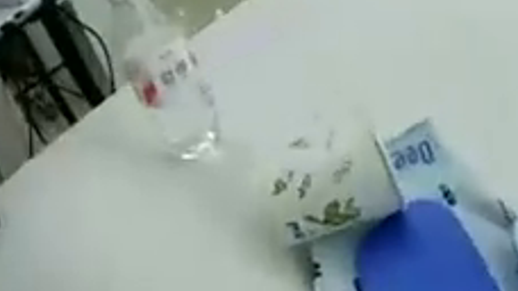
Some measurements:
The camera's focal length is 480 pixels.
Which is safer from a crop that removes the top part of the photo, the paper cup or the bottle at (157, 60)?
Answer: the paper cup
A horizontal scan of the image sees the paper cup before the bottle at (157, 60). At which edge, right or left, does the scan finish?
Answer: left
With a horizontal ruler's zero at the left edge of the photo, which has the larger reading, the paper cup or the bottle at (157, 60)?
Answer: the paper cup
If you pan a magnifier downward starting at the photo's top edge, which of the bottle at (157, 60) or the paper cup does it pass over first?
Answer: the bottle
